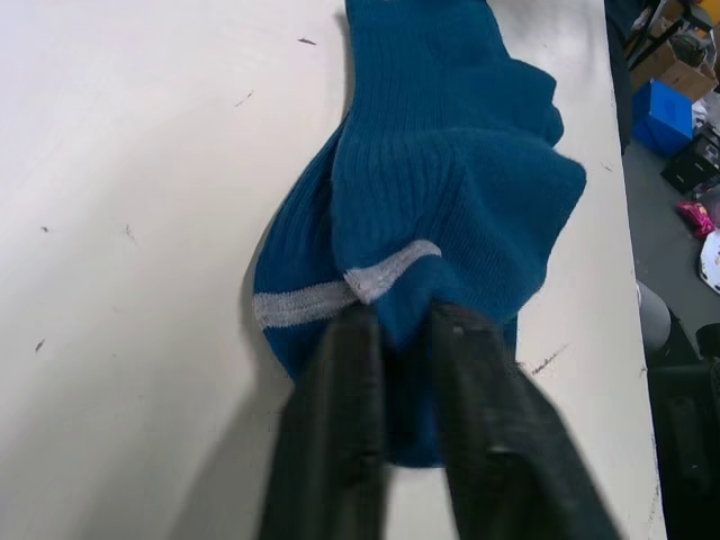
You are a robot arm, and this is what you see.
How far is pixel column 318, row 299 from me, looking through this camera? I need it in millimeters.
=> 100
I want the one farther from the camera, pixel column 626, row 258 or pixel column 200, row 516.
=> pixel column 626, row 258
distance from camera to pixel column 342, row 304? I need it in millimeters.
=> 98
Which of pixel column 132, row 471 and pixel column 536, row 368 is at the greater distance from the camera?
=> pixel column 536, row 368
